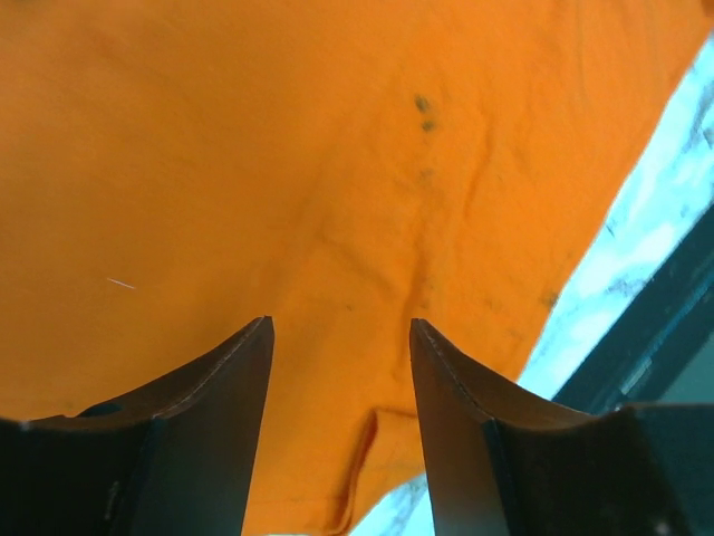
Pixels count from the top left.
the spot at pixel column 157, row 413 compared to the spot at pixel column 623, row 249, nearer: the spot at pixel column 157, row 413
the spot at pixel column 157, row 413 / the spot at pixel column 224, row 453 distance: 30 millimeters
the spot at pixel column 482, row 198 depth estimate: 224 millimeters
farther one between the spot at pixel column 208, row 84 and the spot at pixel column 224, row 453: the spot at pixel column 208, row 84
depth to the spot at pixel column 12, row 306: 153 millimeters
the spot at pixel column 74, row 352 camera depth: 166 millimeters
